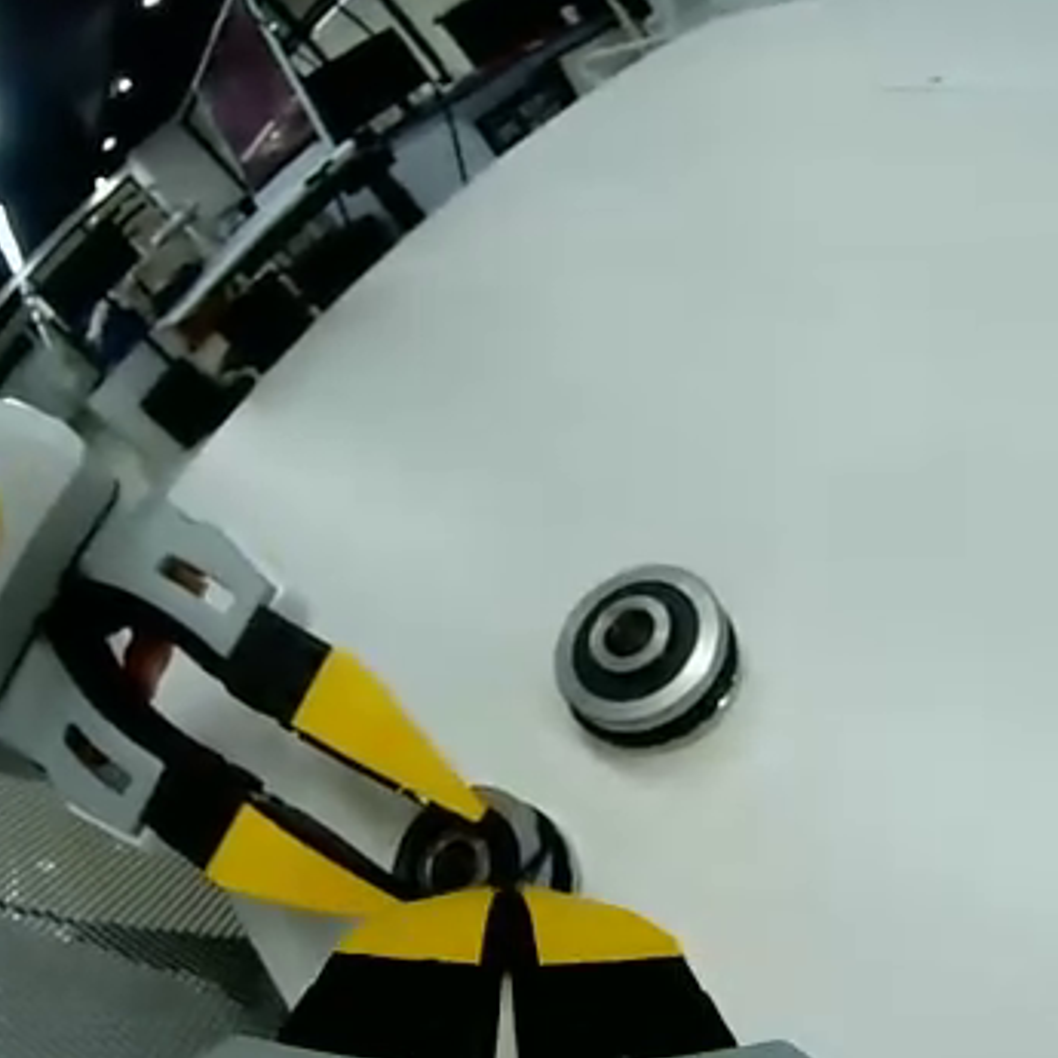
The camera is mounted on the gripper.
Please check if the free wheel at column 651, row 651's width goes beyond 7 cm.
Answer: no
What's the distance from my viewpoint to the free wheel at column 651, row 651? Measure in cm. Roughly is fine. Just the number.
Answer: 14
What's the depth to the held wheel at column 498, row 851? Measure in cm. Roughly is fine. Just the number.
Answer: 13
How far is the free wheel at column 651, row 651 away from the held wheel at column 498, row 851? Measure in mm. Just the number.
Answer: 55
